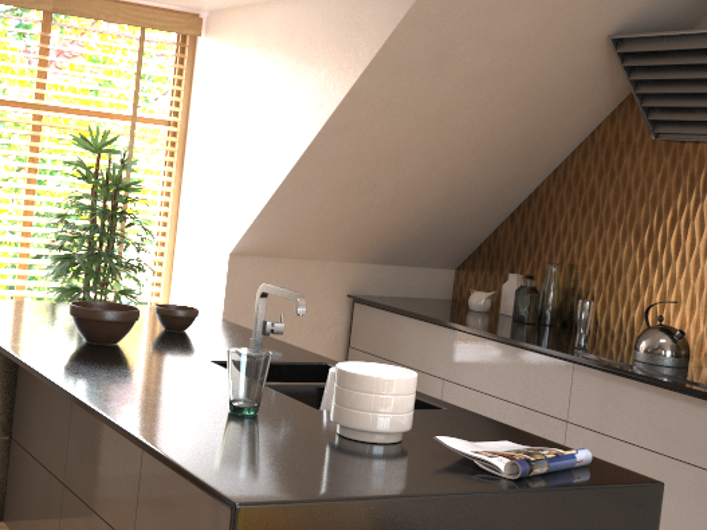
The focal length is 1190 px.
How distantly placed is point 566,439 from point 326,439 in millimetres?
1998

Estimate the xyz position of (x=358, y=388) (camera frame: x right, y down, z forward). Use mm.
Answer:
(11, 262, 2546)

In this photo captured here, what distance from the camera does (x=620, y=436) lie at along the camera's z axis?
13.6 ft

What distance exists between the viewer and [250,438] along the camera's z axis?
2.48 m

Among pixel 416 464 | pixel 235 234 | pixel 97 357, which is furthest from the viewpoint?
pixel 235 234

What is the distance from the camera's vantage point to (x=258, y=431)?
8.38 feet

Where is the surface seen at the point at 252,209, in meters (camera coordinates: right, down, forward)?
(-0.44, -0.24, 5.12)

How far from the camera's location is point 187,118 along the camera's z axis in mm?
5754

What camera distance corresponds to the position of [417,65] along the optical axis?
447 centimetres

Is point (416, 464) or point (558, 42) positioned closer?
point (416, 464)

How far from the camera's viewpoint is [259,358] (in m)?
2.68

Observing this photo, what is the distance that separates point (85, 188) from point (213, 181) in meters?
0.65

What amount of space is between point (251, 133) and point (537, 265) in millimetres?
1430

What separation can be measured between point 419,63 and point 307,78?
53 cm

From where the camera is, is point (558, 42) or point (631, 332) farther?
point (631, 332)

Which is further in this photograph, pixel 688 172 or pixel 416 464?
pixel 688 172

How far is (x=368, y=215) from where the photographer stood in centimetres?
531

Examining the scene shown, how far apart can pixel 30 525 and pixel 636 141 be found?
282 centimetres

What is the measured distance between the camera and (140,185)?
5.26m

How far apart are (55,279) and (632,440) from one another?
2445 millimetres

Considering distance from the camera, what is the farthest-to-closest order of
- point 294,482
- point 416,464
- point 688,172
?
point 688,172
point 416,464
point 294,482

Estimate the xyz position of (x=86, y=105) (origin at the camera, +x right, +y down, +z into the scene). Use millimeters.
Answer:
(-1262, -755, 5555)

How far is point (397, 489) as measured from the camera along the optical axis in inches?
87.0
